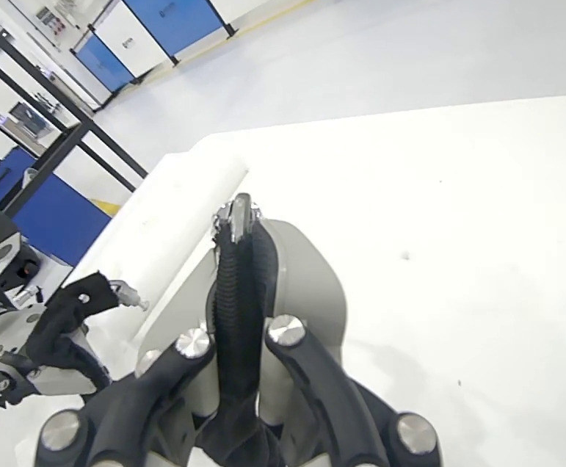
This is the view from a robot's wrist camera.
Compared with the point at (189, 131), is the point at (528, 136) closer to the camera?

Yes

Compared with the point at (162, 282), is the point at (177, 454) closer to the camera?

Yes

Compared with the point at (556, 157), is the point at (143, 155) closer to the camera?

No

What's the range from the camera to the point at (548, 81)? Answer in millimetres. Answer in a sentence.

The estimated depth of the point at (548, 81) from the camera is 1147 mm.

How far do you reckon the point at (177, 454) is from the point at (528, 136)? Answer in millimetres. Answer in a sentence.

The Euclidean distance from the point at (177, 454) to the point at (528, 136) measures 349 mm.

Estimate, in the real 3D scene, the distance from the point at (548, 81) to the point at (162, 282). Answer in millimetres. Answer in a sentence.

The Euclidean distance from the point at (548, 81) to the point at (162, 282) measures 1332 mm.

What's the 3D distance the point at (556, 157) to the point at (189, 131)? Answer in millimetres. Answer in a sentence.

The point at (556, 157) and the point at (189, 131) sit about 2818 mm from each other.

